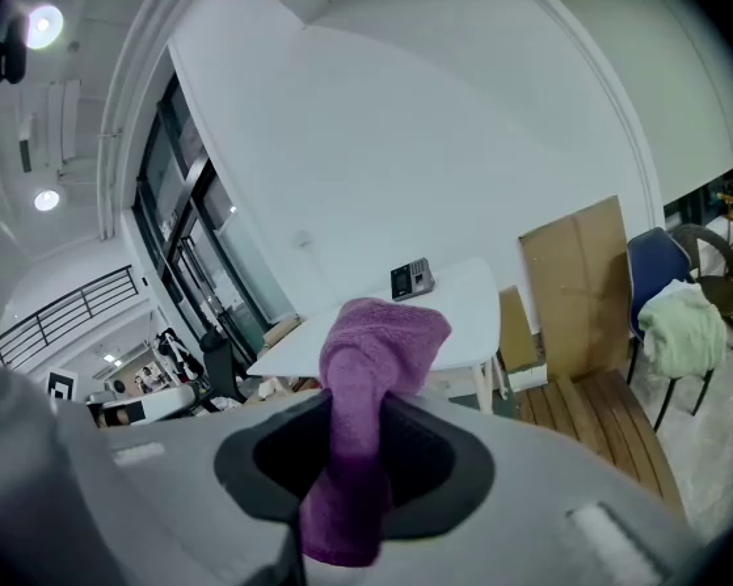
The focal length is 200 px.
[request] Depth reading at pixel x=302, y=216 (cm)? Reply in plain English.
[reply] Pixel x=302, y=216 sits about 113.4 cm away.
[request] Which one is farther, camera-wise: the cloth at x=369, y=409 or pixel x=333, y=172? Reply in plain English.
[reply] The more distant is pixel x=333, y=172.
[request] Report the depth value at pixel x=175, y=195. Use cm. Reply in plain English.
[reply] The camera is 188.6 cm from pixel x=175, y=195.
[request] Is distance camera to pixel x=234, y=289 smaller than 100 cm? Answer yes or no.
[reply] No.
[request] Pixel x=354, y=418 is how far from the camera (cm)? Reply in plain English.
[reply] About 9.2 cm from the camera.
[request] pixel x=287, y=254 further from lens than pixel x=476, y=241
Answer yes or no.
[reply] Yes.
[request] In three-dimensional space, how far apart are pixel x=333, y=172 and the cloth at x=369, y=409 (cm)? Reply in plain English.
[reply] They're about 114.8 cm apart.
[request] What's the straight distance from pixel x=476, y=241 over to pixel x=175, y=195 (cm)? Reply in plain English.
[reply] approx 350.8 cm
